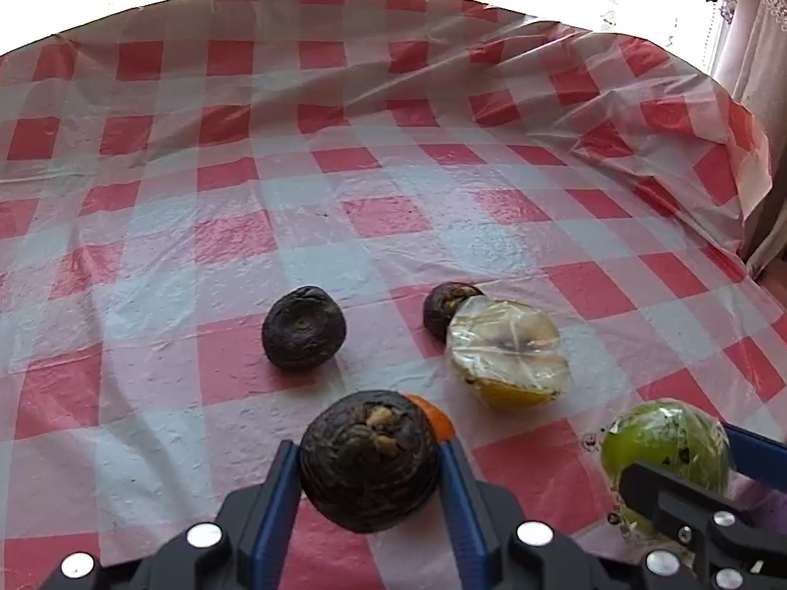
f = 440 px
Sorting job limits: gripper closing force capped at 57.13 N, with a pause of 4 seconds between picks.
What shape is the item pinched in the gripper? It is roughly round, like a ball.
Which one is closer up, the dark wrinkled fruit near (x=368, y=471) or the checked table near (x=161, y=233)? the dark wrinkled fruit
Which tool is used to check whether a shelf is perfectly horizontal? A spirit level
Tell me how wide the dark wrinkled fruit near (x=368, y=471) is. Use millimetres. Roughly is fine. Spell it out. thirty-six millimetres
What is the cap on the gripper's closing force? 57.13 N
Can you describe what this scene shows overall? A gripper with blue-lined fingers holds a dark, wrinkled item above a table with a red and white checked covering. Two more dark items, a plastic-wrapped yellowish piece and a green item sit nearby, and a bit of orange shows behind the held one. A curtain hangs at the right edge.
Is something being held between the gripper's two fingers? Yes, a dark item.
